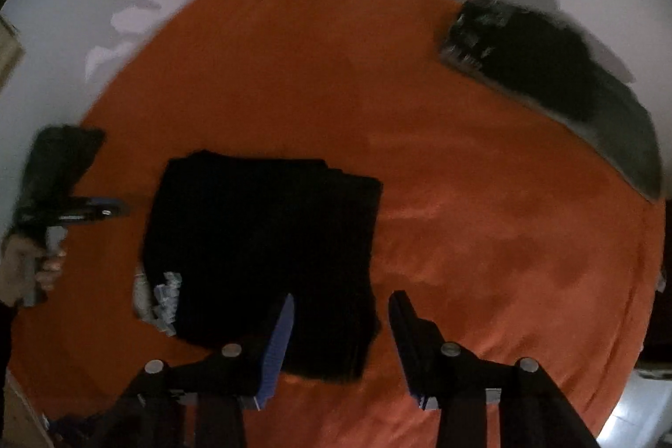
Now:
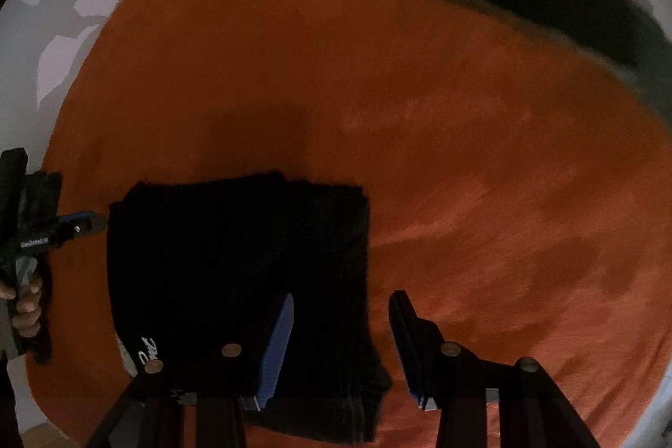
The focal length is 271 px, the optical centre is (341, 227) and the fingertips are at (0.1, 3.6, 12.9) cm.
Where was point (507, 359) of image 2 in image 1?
[471, 324]
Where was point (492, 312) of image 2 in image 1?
[460, 282]
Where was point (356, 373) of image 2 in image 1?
[352, 320]
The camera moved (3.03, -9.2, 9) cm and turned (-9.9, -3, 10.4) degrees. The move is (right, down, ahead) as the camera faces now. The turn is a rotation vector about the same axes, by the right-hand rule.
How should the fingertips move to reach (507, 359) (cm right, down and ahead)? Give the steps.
In image 1: (471, 324)
Lens distortion: too large to triangulate
Depth by eye ≈ 20.0 cm
Right of the camera ≈ 15.8 cm
Down from the camera ≈ 12.6 cm
From the fingertips = (right, down, depth) − fingertips = (15.8, 12.6, 20.0) − (0.1, 3.6, 12.9) = (15.7, 9.0, 7.1) cm
Between the fingers? no
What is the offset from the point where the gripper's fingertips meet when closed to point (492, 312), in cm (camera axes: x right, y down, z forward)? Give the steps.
In image 1: (460, 282)
Lens distortion: too large to triangulate
Depth by eye ≈ 20.6 cm
Right of the camera ≈ 13.5 cm
Down from the camera ≈ 7.6 cm
From the fingertips = (right, down, depth) − fingertips = (13.5, 7.6, 20.6) − (0.1, 3.6, 12.9) = (13.4, 4.0, 7.7) cm
Between the fingers? no
